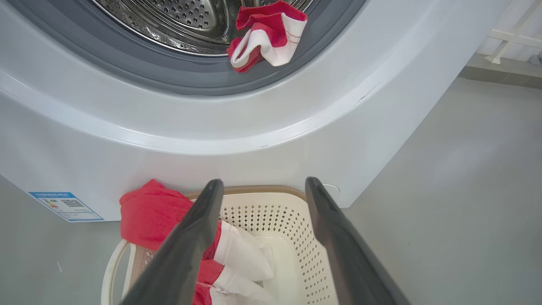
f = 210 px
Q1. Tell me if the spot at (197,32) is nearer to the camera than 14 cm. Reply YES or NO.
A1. NO

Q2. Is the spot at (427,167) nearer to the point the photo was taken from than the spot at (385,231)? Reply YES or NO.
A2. NO

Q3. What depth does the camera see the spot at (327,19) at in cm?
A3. ~18.6 cm

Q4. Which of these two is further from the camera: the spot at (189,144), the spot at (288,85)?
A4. The spot at (189,144)

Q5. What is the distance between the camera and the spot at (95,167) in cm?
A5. ~26.7 cm

